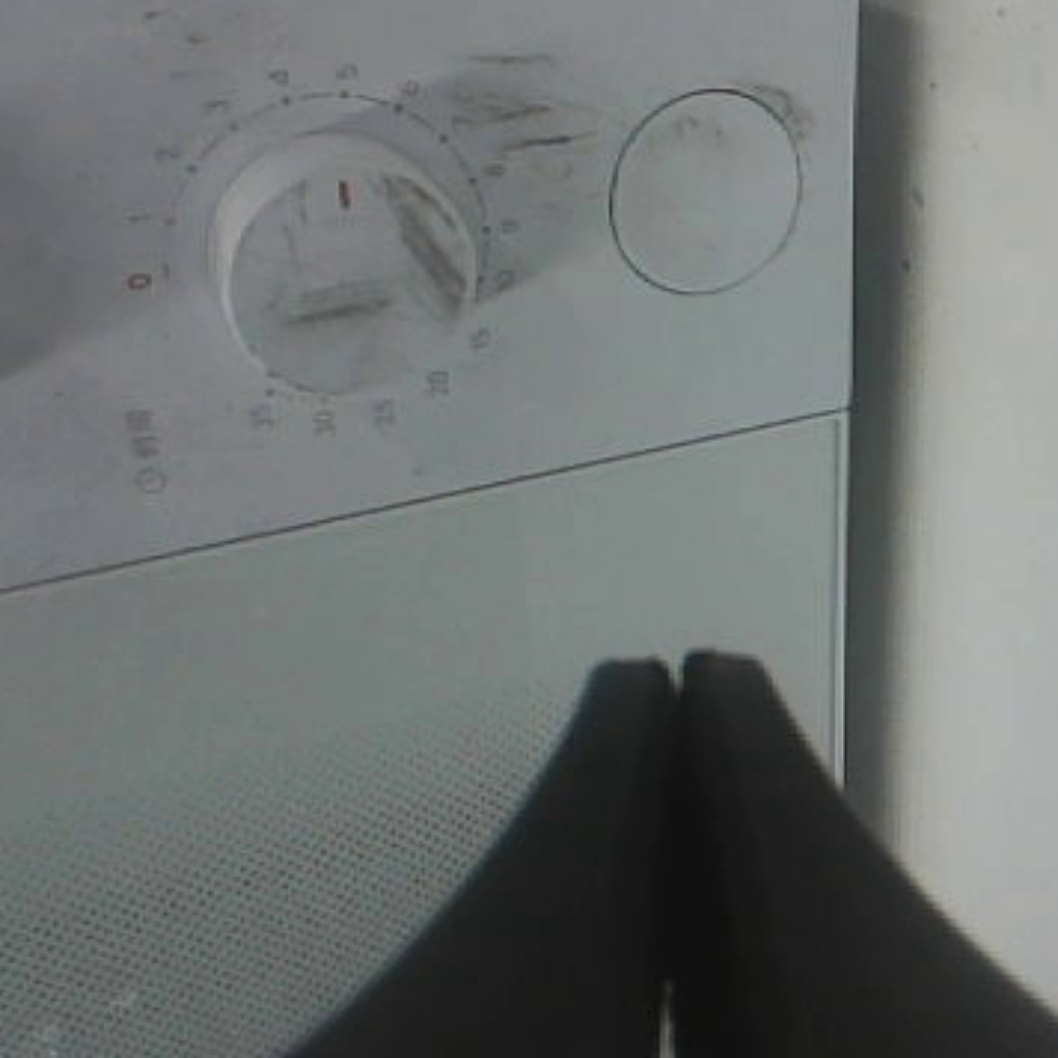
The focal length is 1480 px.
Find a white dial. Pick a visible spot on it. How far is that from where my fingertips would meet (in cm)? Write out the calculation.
Where the fingertips would meet: pixel (671, 768), depth ≈ 12.0 cm
White dial: pixel (343, 248), depth ≈ 21.3 cm
Ahead = object depth − fingertip depth = 21.3 − 12.0 = 9.3 cm
Right of the fingertips ≈ -4.7 cm
Down from the fingertips ≈ -5.1 cm
Straight-line distance = √(ahead² + right² + down²) = √(9.3² + (-4.7)² + (-5.1)²) = 11.6 cm
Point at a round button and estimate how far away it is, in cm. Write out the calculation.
Location: (705, 200)
Edge pixels: (707, 93), (707, 292)
Apparent span = 292 − 93 = 199 px
Real span ≈ 3.4 cm
Distance from the camera = focal length × real span ÷ apparent span = 1480 × 3.4 ÷ 199 = 25.3 cm
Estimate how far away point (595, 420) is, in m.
0.259
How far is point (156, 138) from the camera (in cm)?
21.4
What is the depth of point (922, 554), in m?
0.299
